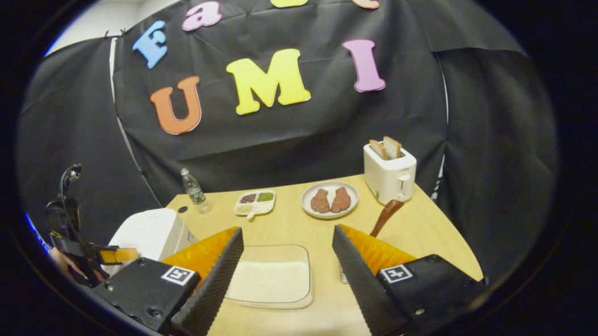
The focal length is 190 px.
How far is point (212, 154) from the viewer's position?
0.84 meters

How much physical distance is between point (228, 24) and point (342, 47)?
0.59 metres

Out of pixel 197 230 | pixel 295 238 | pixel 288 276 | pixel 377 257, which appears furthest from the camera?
pixel 197 230

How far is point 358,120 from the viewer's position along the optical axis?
0.81 metres

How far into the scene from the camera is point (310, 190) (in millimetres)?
697

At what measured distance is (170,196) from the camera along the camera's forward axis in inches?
35.66

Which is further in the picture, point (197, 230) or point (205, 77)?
point (205, 77)

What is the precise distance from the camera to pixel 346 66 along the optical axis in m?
0.71

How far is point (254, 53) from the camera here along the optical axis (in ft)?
2.22

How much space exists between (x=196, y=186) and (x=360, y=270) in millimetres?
686

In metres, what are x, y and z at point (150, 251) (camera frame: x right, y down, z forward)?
(-0.304, 0.210, 0.247)

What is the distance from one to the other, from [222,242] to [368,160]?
60.4 cm

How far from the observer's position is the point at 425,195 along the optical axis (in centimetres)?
52.2

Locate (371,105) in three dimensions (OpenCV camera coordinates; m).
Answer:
(0.354, -0.333, 0.780)

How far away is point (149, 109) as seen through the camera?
2.163 feet

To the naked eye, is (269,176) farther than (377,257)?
Yes

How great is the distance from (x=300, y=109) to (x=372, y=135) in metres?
0.38

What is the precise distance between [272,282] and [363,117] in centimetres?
82.3

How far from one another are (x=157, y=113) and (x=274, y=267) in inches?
37.19

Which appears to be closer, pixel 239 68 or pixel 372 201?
pixel 372 201

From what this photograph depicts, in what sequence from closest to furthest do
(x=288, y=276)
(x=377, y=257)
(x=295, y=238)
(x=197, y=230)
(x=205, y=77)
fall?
(x=377, y=257), (x=288, y=276), (x=295, y=238), (x=197, y=230), (x=205, y=77)

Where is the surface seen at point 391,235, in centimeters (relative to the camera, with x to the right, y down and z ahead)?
(25.6, 21.1, 42.5)

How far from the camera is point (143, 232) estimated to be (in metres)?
0.31
